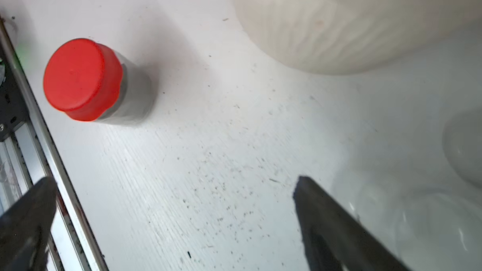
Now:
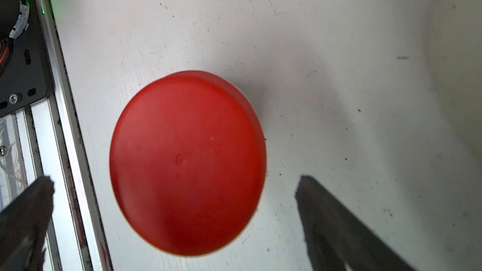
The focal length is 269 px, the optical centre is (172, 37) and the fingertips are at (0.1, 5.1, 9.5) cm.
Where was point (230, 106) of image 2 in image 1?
[94, 46]
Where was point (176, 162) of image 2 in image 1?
[71, 73]
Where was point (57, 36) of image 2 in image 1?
[27, 80]
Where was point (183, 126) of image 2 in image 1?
[71, 58]
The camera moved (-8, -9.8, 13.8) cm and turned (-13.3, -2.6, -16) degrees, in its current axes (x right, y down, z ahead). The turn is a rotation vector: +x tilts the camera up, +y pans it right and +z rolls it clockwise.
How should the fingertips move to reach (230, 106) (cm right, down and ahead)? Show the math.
Match in image 1: (94, 46)
Lens distortion: small
Corrected for the turn = (94, 46) rotated by (13.3, 2.6, 16) degrees = (114, -37)
Parallax in y = -37 − 106 = -143 px
Pixels from centre = -37 − 37 = -74 px
Depth = (focal length × move down − pixels from centre × move ahead) ÷ parallax = (269 × (-9.8) − (-74) × 13.8) ÷ (-143) = (-2636.2 − (-1021.2)) ÷ (-143) = -1615 ÷ (-143) = 11.3 cm
Right of the camera ≈ 2.4 cm
Down from the camera ≈ 2.7 cm
Offset = (right, down, depth) − fingertips = (2.4, 2.7, 11.3) − (0.1, 5.1, 9.5) = (2.3, -2.4, 1.8) cm
Between the fingers? no
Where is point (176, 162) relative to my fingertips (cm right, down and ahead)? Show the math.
Match in image 1: (71, 73)
Lens distortion: small
Corrected for the turn = (71, 73) rotated by (13.3, 2.6, 16) degrees = (87, -16)
Parallax in y = -16 − 162 = -178 px
Pixels from centre = -16 − 37 = -53 px
Depth = (focal length × move down − pixels from centre × move ahead) ÷ parallax = (269 × (-9.8) − (-53) × 13.8) ÷ (-178) = (-2636.2 − (-731.4)) ÷ (-178) = -1904.8 ÷ (-178) = 10.7 cm
Right of the camera ≈ 0.1 cm
Down from the camera ≈ 4.7 cm
Offset = (right, down, depth) − fingertips = (0.1, 4.7, 10.7) − (0.1, 5.1, 9.5) = (0.0, -0.4, 1.2) cm
Between the fingers? maybe
